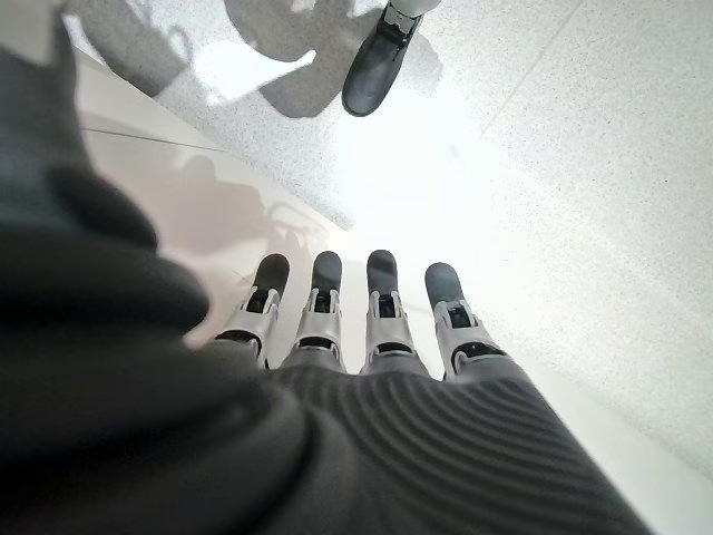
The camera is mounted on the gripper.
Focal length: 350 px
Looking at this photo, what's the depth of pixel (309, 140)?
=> About 538 mm
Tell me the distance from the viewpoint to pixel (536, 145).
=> About 551 mm
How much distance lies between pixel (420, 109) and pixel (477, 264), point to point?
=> About 259 mm
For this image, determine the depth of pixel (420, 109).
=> About 535 mm
